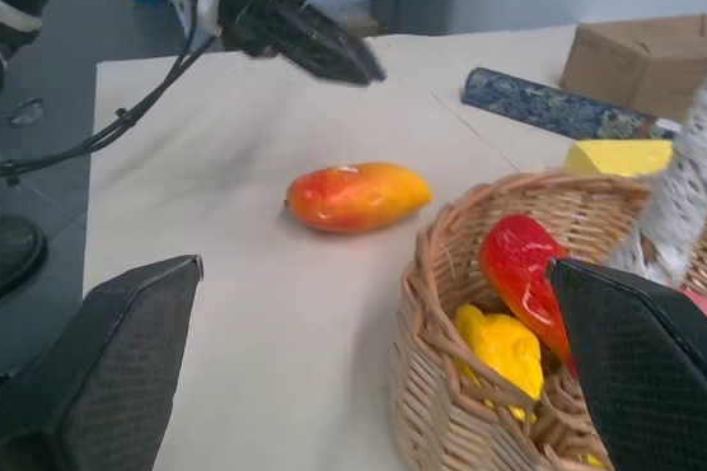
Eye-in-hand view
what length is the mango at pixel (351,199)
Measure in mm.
108 millimetres.
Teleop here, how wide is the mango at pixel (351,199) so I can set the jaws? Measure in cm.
5.1 centimetres.
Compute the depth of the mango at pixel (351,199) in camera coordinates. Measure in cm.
36.3 centimetres.
